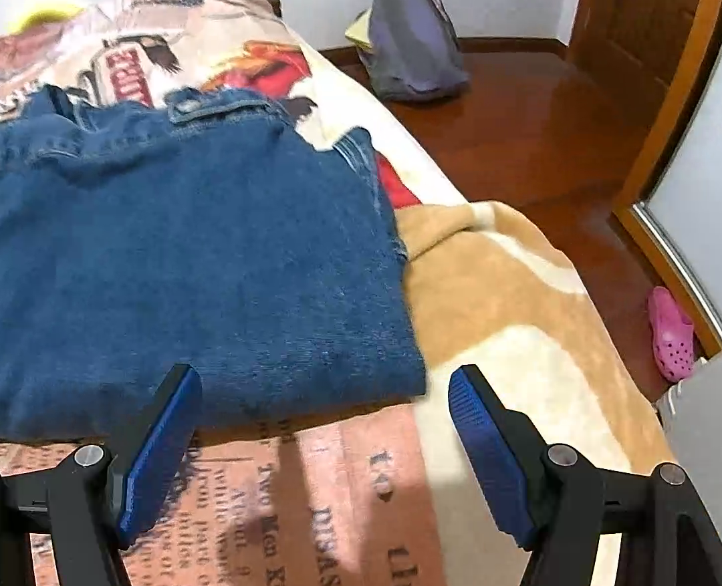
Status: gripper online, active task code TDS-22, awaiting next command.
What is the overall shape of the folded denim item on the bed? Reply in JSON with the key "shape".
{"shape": "roughly rectangular"}
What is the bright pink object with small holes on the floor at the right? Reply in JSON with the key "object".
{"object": "clog-style shoe"}
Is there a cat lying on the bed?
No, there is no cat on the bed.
how much further is the tan blanket @ [509, 295] than the newsprint cover @ [335, 548] from the cam
5.9 cm
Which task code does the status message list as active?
Task code TDS-22
